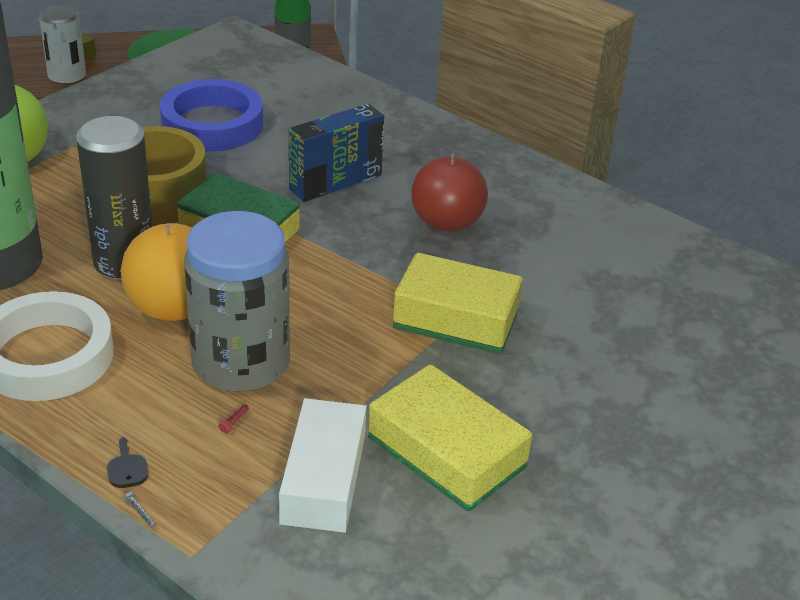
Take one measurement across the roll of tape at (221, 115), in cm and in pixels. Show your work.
Actual size ≈ 10.0 cm
Endpoints: (160, 115), (262, 115)
Apparent size = 262 - 160 = 102 px
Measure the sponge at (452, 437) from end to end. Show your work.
Actual size ≈ 10.8 cm
Endpoints: (390, 390), (509, 479)
Apparent size = √((509 - 390)² + (479 - 390)²) = 149 px
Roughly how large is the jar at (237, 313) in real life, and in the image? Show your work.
Actual size ≈ 13.6 cm
Endpoints: (235, 211), (239, 390)
Apparent size = √((239 - 235)² + (390 - 211)²) = 179 px
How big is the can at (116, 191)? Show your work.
Actual size ≈ 11.3 cm
Endpoints: (107, 116), (124, 252)
Apparent size = √((124 - 107)² + (252 - 116)²) = 137 px
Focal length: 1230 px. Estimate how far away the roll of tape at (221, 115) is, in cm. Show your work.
Depth = focal length × actual size / apparent size = 1230 × 10.0 / 102 = 120.6 cm
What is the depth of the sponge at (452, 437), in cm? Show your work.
Depth = focal length × actual size / apparent size = 1230 × 10.8 / 149 = 89.2 cm
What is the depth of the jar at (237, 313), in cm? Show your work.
Depth = focal length × actual size / apparent size = 1230 × 13.6 / 179 = 93.5 cm
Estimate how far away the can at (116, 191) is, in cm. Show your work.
Depth = focal length × actual size / apparent size = 1230 × 11.3 / 137 = 101.5 cm
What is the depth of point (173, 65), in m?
1.35
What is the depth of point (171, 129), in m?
1.15
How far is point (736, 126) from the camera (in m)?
2.64
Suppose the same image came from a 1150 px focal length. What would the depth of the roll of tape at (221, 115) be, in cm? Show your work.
Depth = focal length × actual size / apparent size = 1150 × 10.0 / 102 = 112.7 cm
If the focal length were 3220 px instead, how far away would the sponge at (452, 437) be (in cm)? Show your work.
Depth = focal length × actual size / apparent size = 3220 × 10.8 / 149 = 233.4 cm
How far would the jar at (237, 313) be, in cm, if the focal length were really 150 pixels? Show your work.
Depth = focal length × actual size / apparent size = 150 × 13.6 / 179 = 11.4 cm
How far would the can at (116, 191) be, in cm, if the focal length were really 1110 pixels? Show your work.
Depth = focal length × actual size / apparent size = 1110 × 11.3 / 137 = 91.6 cm
